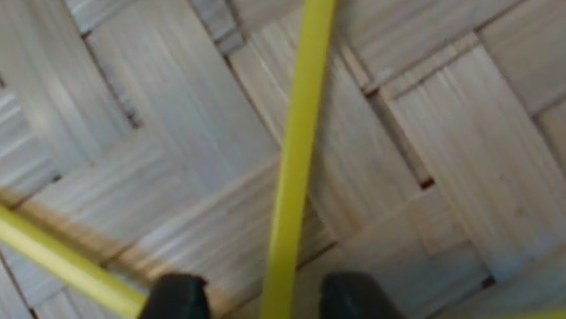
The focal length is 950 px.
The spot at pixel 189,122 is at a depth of 11.1cm.
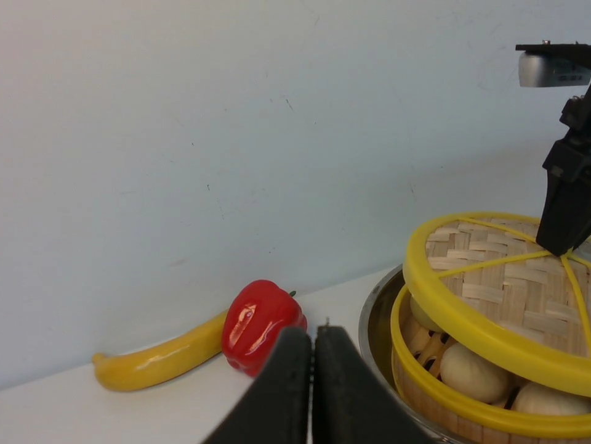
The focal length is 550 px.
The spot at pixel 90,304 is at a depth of 57.4cm.
